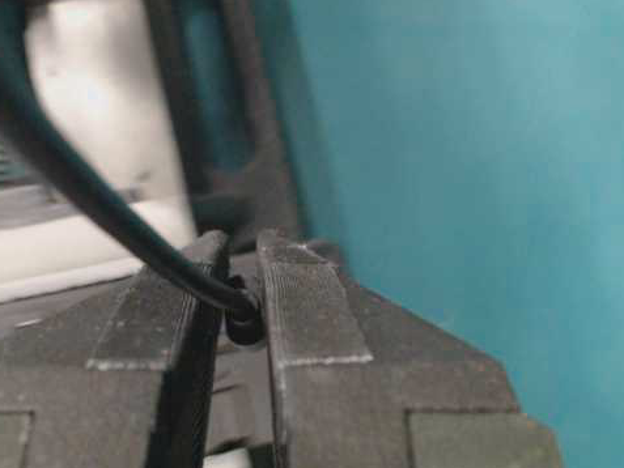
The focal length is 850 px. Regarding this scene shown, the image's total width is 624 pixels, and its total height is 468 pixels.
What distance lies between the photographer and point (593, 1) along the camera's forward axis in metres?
0.29

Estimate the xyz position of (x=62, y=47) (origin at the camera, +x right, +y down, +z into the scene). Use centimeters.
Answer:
(-7.2, -5.4, 24.2)

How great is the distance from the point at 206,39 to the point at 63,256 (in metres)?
0.10

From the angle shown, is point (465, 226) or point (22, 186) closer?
point (22, 186)

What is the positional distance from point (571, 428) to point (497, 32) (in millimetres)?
129

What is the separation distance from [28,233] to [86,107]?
46 millimetres

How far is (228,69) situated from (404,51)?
0.192 ft

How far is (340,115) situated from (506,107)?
54 millimetres

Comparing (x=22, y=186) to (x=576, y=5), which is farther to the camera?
(x=576, y=5)

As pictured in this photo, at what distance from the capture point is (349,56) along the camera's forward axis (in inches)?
11.05

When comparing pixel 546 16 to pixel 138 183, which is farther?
pixel 546 16

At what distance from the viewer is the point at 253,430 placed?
0.20 m

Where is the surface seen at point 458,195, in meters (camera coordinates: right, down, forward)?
(0.047, -0.012, 0.275)

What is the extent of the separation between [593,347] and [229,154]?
129mm

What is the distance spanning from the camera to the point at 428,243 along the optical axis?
10.70 inches

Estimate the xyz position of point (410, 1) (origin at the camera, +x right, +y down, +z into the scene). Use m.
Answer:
(0.033, -0.077, 0.285)

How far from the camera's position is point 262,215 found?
0.837 feet

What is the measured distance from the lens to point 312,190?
272 mm

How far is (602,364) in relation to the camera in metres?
0.27

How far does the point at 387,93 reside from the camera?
0.916 feet

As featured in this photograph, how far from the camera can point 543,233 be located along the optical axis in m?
0.28
